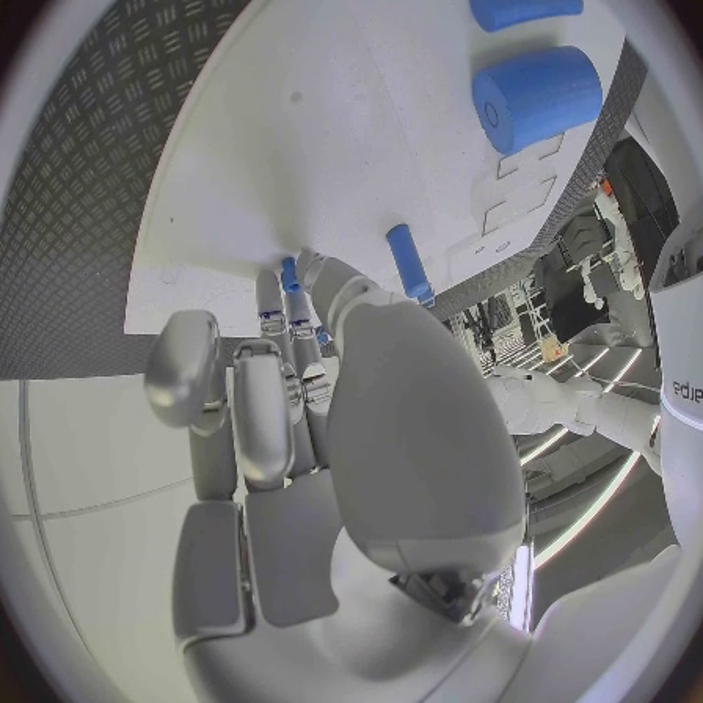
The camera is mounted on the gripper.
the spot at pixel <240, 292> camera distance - 15.1 cm
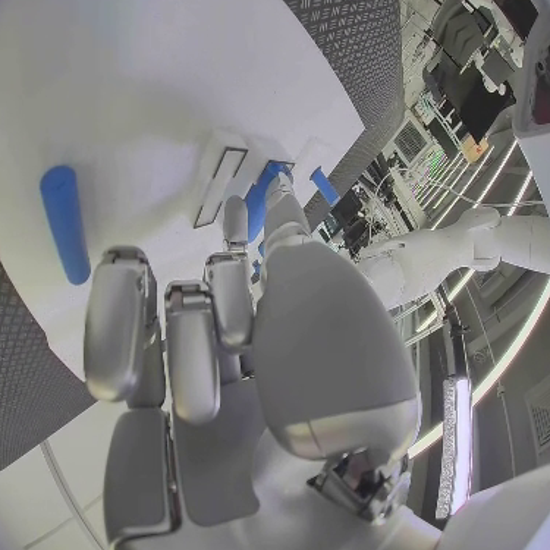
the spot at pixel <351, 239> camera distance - 171.7 cm
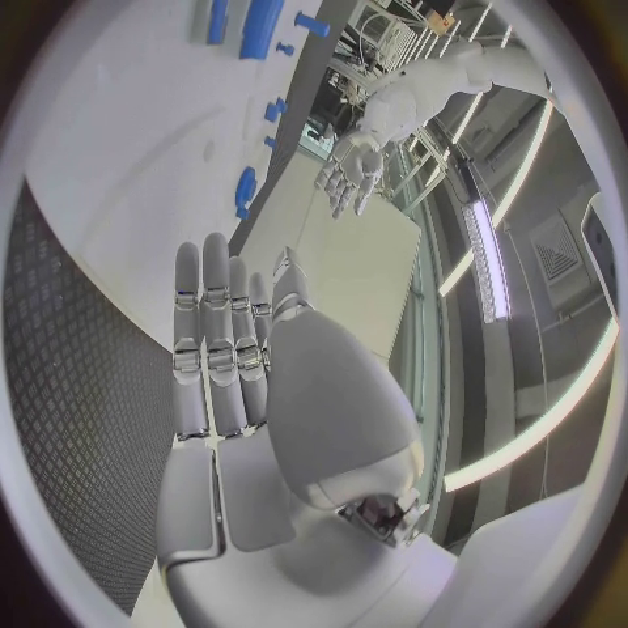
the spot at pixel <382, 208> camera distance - 112.7 cm
